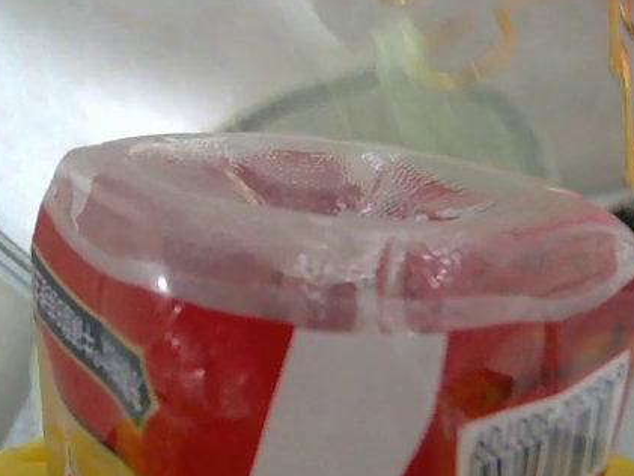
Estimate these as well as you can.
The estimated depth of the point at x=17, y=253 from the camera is 87.4cm.
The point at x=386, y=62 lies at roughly 30.9cm from the camera.
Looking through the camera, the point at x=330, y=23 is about 50.8cm away.
